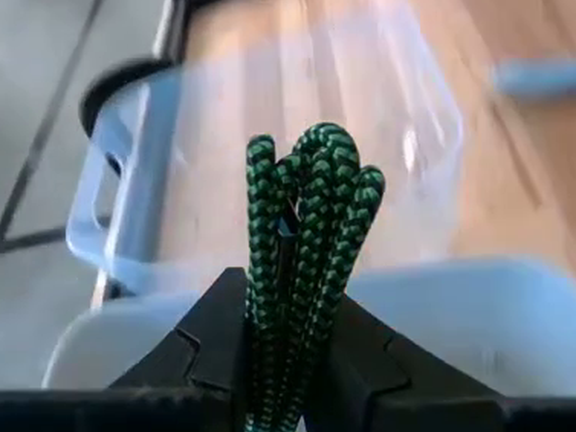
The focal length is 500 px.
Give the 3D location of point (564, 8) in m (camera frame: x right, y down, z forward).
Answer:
(0.187, -0.142, 0.360)

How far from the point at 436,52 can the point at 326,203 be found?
0.34 m

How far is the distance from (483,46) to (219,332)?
1.146 feet

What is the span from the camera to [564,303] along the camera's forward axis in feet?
0.52

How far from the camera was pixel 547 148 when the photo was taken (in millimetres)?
292

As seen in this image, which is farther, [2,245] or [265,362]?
[2,245]

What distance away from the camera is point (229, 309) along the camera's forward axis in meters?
0.08

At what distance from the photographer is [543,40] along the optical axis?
34.7cm

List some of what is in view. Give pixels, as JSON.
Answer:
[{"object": "green braided cable", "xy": [304, 226]}]

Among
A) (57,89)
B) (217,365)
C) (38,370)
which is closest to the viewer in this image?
(217,365)

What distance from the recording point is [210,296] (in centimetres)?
8.9

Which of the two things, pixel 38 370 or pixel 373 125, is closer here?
pixel 373 125

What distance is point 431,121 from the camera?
33.3 centimetres

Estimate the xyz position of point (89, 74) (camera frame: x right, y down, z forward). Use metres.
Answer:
(-1.078, -0.771, 2.568)

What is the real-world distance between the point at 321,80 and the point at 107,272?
236mm

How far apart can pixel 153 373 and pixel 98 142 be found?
0.887 ft

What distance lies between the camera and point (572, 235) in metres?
0.26

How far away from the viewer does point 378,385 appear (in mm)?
63
